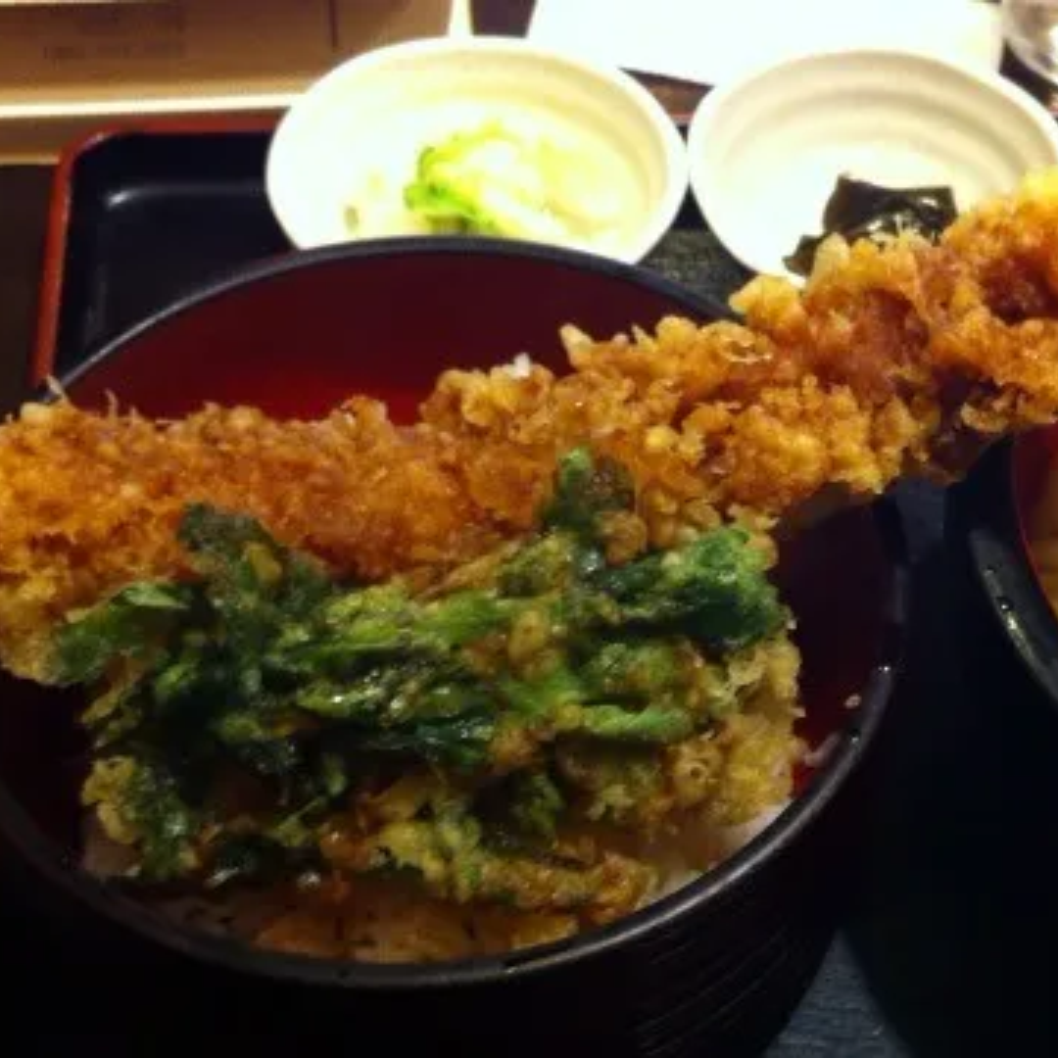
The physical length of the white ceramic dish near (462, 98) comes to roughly 0.098 m.
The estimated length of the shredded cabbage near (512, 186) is 0.049 m.
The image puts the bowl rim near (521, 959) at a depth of 0.436 m.
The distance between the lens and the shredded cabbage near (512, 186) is 0.619 m.
